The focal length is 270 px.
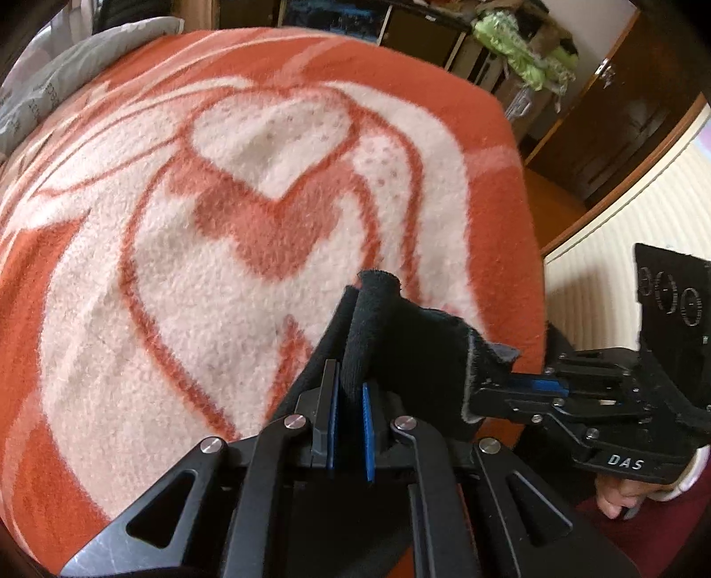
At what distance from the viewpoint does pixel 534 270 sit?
0.764 ft

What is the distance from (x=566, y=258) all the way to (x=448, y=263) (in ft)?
3.560

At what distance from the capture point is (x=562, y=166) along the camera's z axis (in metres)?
1.365

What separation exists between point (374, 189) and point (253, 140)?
13.4cm

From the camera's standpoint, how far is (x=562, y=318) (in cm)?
85.0

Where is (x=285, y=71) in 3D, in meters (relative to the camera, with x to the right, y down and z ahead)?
(-0.093, -0.335, 0.291)

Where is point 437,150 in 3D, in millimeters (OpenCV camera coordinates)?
(100, -169, 267)

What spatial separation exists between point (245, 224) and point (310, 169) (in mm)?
79

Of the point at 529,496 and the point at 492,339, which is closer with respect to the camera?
the point at 529,496

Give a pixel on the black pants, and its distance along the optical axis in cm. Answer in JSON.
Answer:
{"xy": [400, 343], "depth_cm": 13.1}

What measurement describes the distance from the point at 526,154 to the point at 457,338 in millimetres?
2050

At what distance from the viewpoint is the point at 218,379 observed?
154 millimetres

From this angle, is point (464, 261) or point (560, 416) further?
point (464, 261)

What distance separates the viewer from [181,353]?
15.5 cm

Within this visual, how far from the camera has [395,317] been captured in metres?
0.131

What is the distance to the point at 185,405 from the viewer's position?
0.471 feet

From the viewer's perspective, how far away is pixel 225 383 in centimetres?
15.4
